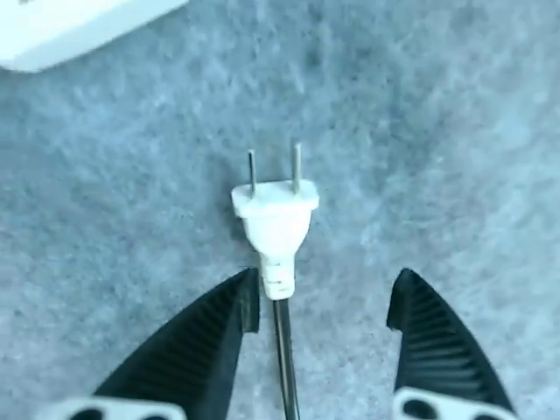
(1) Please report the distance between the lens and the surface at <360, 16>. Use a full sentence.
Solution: The surface at <360, 16> has a depth from the camera of 0.103 m.
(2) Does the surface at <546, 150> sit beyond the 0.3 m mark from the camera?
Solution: No.
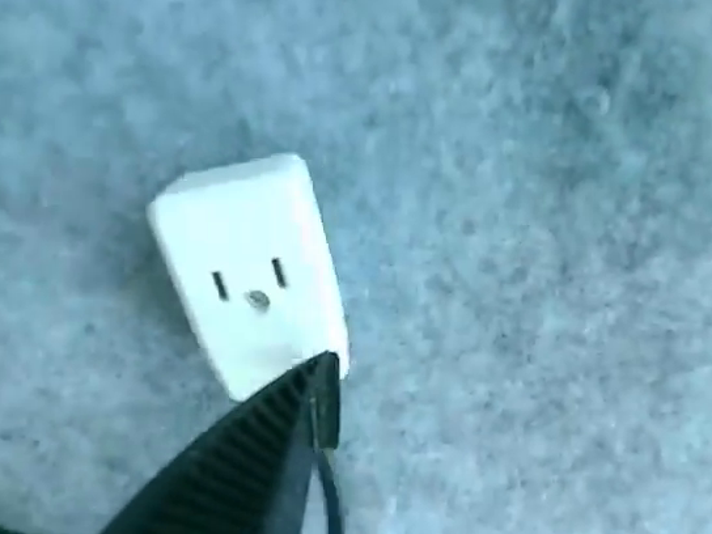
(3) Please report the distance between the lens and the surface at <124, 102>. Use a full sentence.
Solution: The surface at <124, 102> has a depth from the camera of 0.124 m.
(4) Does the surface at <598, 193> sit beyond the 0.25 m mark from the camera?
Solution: No.
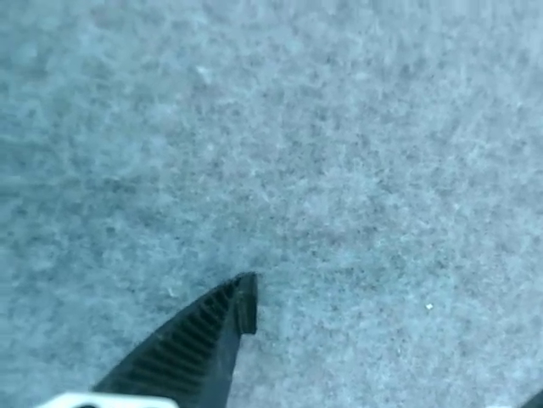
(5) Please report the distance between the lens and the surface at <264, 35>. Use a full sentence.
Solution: The surface at <264, 35> has a depth from the camera of 0.112 m.
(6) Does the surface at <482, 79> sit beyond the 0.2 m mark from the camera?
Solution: No.
